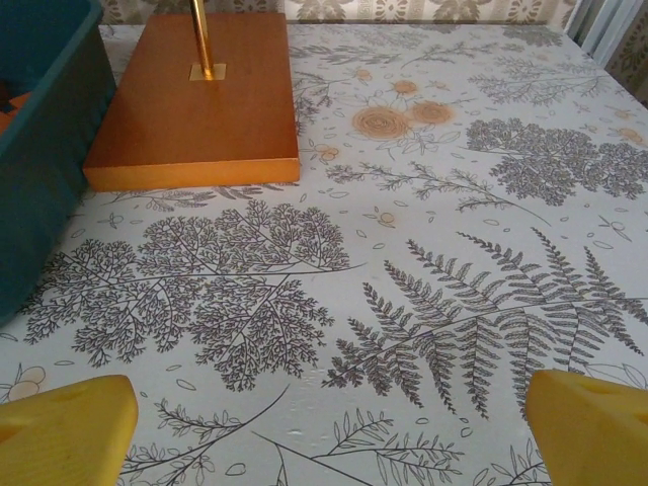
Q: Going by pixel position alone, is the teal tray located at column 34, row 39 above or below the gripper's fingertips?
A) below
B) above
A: B)
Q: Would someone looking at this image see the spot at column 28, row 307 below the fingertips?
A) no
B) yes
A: A)
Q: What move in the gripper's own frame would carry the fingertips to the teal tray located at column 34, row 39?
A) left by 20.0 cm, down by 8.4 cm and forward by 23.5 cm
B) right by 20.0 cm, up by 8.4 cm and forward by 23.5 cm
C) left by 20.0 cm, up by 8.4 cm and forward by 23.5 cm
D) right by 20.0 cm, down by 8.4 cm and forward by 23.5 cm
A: C)
